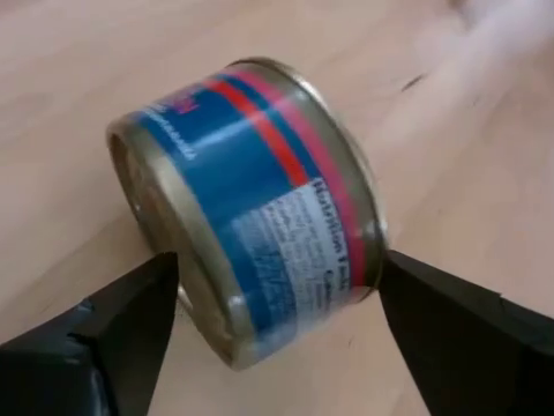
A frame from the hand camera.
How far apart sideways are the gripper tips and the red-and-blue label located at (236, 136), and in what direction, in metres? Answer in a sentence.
Measured sideways from the fingers, the position of the red-and-blue label located at (236, 136) is 0.011 metres left.

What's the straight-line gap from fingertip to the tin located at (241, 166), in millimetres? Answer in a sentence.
The gap from the gripper tips to the tin located at (241, 166) is around 41 millimetres.

